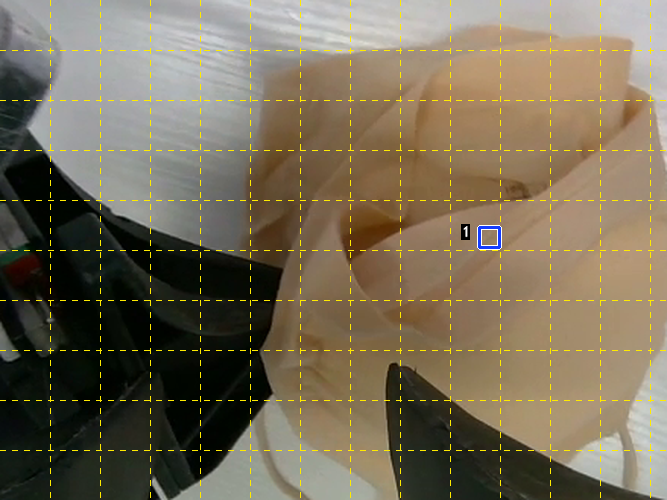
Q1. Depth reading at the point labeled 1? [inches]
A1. 7

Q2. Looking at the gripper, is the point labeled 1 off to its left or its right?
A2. right

